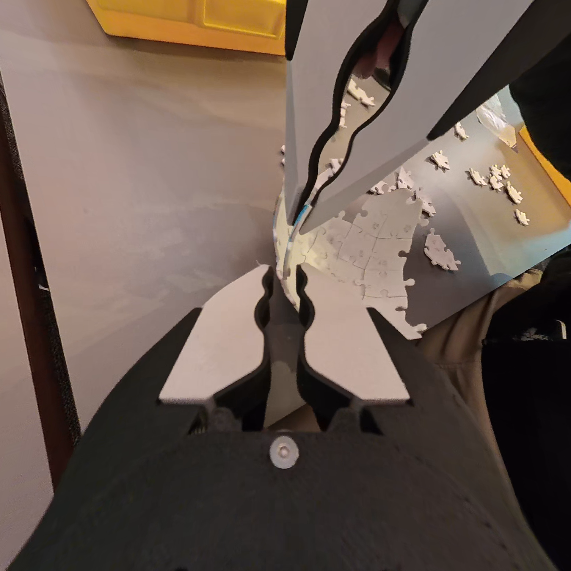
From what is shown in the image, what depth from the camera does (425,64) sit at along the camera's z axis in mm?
77

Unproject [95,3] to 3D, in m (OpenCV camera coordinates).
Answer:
(-0.119, -0.176, 0.150)

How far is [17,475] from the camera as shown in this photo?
0.335 feet

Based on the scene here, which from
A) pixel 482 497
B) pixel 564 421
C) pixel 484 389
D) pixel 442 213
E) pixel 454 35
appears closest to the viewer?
pixel 482 497

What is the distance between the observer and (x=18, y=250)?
12.5cm

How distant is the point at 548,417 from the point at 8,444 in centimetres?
36.2

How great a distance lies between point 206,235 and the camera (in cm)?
16.0

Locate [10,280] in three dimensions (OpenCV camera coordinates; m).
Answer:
(-0.137, -0.002, 0.119)

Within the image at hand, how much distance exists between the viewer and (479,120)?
19.04 inches

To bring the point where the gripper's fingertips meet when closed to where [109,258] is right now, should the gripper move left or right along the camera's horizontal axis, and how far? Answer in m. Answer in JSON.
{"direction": "left", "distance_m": 0.097}

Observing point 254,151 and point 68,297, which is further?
point 254,151

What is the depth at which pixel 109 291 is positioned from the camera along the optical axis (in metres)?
0.127

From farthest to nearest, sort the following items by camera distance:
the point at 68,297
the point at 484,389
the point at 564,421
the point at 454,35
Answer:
the point at 484,389, the point at 564,421, the point at 68,297, the point at 454,35

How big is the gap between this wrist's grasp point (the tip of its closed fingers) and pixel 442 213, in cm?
27.2

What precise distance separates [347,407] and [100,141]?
197 mm

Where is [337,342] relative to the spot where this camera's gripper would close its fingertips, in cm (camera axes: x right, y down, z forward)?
(1.7, 2.9, -6.4)

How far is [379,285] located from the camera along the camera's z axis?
0.609ft

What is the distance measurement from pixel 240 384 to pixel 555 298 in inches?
13.54

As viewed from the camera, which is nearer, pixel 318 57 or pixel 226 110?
pixel 318 57

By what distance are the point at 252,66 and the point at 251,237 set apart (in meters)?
0.183

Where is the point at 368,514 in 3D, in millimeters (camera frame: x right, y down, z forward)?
(14, 39, 41)

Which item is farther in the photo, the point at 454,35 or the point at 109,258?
the point at 109,258

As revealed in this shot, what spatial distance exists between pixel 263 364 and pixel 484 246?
15.41 inches

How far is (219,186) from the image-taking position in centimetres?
17.5

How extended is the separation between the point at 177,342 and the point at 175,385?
17 mm

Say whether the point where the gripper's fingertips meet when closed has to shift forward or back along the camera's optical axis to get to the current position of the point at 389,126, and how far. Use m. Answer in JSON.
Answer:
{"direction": "back", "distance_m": 0.055}

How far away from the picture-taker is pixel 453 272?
0.276m
